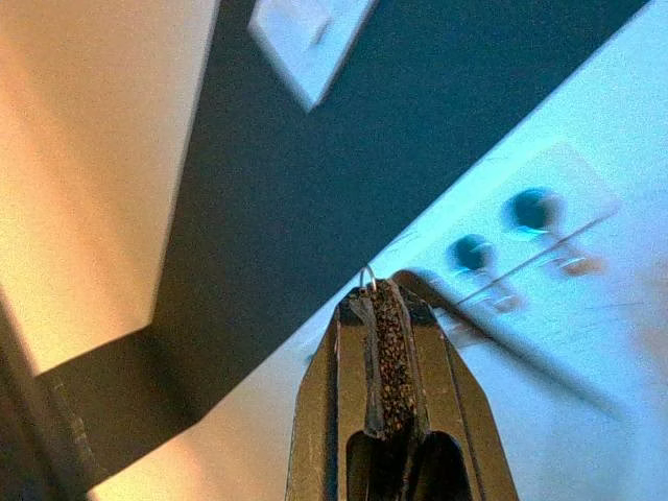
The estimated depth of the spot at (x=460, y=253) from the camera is 21.4 centimeters.
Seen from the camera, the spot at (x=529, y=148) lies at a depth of 17.4 centimeters.
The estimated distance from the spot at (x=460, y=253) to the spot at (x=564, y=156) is 6.8 centimeters.
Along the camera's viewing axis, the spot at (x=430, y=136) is 20.7 centimeters out.
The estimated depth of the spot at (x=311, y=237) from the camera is 30.7 centimeters.
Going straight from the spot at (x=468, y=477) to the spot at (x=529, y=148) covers 14.7 centimeters.
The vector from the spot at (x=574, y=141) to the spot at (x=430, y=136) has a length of 6.5 centimeters.
